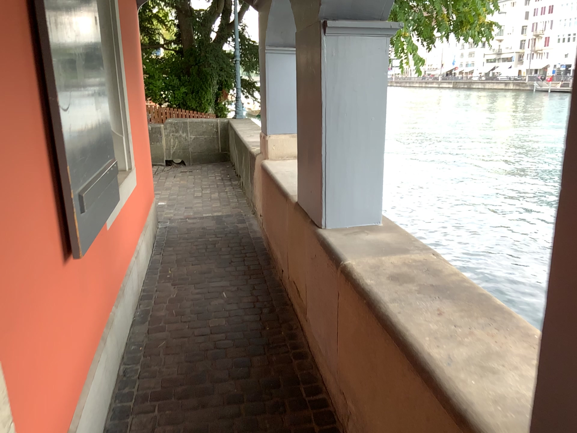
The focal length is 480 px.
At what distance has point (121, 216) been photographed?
2.90 meters

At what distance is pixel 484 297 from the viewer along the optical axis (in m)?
1.61

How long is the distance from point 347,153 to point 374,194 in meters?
0.26

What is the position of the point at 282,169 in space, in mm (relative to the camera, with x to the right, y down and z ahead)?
(-14, -350, 3549)

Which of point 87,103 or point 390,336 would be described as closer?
point 390,336

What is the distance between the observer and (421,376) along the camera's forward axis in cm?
123

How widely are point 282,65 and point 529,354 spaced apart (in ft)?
11.0

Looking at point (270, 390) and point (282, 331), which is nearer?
point (270, 390)

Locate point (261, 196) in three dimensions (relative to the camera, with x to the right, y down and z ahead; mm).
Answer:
(-195, -180, 4227)

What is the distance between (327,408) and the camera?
2.18 m

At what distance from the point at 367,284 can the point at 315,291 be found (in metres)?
0.64

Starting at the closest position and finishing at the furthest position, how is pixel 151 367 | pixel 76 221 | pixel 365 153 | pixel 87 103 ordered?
pixel 76 221, pixel 87 103, pixel 365 153, pixel 151 367

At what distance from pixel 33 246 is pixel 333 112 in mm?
1332

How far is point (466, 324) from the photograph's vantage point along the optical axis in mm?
1426

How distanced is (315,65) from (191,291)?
1893 millimetres

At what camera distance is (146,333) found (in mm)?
2844

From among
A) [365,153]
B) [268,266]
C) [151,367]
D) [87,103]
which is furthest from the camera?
[268,266]

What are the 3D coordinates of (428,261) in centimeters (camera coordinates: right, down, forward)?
(58, 18, 193)

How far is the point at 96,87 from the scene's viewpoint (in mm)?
2205

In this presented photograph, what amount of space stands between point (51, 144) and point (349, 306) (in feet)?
3.88

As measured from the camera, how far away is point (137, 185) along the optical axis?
12.1ft

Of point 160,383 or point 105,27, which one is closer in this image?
point 160,383

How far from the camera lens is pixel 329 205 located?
226 cm
